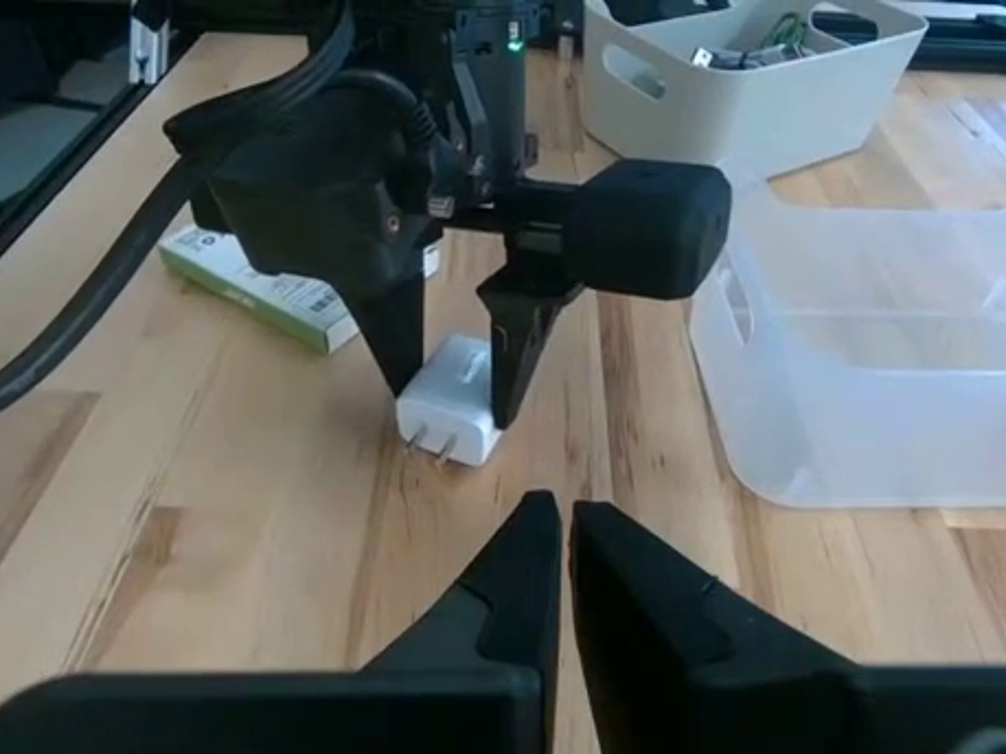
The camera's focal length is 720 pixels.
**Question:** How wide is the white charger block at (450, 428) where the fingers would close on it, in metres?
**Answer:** Maybe 0.036 metres.

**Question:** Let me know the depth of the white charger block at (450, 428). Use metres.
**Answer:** 0.278 metres.

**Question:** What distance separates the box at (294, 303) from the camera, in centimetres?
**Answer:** Roughly 33.4 centimetres from the viewpoint.

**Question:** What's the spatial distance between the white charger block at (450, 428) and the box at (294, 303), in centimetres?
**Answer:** 11.1 centimetres

